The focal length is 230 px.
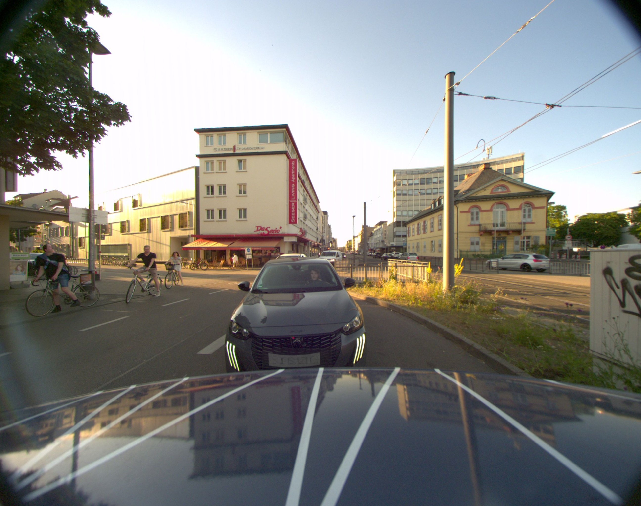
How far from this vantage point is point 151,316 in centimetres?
621

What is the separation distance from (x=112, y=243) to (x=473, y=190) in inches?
2239

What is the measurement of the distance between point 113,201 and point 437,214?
2127 inches

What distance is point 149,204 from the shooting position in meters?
31.2

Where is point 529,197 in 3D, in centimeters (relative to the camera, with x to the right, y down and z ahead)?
(2656, -739, 2882)

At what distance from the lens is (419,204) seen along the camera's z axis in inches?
2708

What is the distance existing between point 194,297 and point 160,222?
2781cm

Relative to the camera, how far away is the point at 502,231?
98.4 ft

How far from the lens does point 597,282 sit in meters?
2.20

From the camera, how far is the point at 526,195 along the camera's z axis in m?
28.6

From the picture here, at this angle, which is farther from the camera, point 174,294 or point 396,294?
point 174,294

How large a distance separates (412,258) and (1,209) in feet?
115

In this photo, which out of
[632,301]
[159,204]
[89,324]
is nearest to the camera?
[632,301]

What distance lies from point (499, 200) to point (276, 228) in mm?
29589

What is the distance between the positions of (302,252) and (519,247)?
30170mm

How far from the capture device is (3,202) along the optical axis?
9.12m

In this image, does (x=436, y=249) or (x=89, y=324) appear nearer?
(x=89, y=324)

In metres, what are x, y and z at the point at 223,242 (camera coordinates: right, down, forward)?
(-10.67, -1.41, 24.51)

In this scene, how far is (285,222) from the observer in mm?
25536

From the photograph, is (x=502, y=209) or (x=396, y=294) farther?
(x=502, y=209)

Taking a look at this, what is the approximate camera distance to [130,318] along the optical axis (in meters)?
6.09

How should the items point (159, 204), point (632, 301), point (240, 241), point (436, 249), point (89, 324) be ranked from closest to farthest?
1. point (632, 301)
2. point (89, 324)
3. point (240, 241)
4. point (159, 204)
5. point (436, 249)

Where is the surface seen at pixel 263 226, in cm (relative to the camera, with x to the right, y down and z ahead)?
(-669, -334, 2573)
